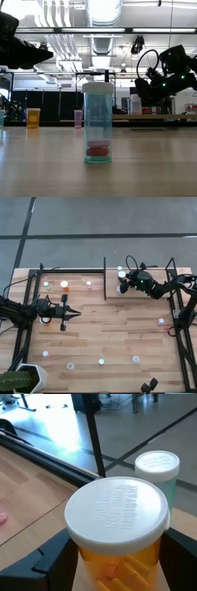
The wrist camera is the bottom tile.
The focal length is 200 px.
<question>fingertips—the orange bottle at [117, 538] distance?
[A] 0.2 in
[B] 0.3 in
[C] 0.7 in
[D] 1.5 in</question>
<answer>D</answer>
